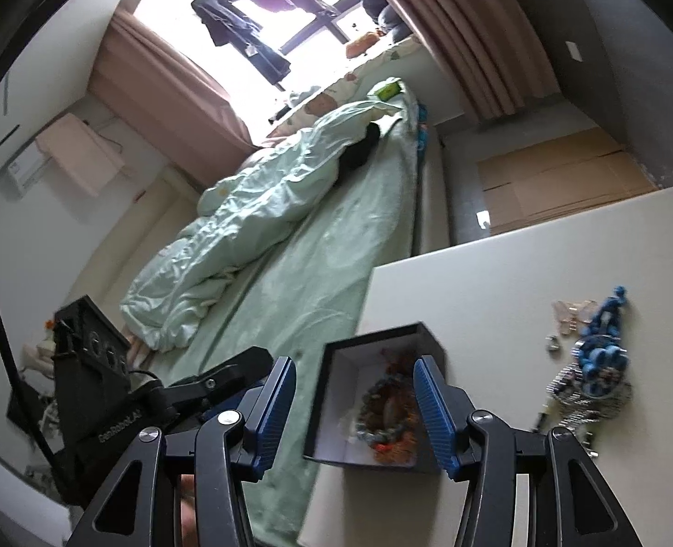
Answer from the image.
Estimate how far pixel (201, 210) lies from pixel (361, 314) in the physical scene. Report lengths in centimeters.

143.8 centimeters

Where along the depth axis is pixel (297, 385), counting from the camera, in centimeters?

34.6 centimeters

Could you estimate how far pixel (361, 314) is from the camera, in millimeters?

367 millimeters

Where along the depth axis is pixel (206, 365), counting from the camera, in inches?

22.6 inches

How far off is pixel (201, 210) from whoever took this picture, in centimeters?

148.1 centimeters

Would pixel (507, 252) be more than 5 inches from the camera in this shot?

Yes

